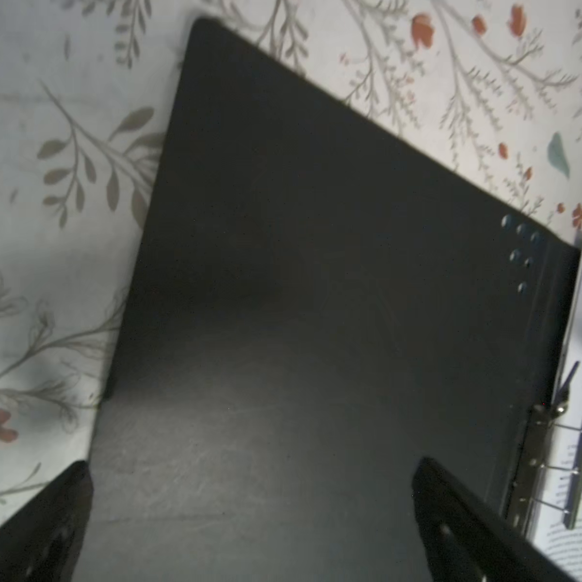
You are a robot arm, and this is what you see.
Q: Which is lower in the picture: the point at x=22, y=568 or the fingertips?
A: The point at x=22, y=568.
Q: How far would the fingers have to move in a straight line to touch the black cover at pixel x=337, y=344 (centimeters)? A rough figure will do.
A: 7 centimeters.
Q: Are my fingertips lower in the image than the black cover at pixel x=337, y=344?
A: Yes.
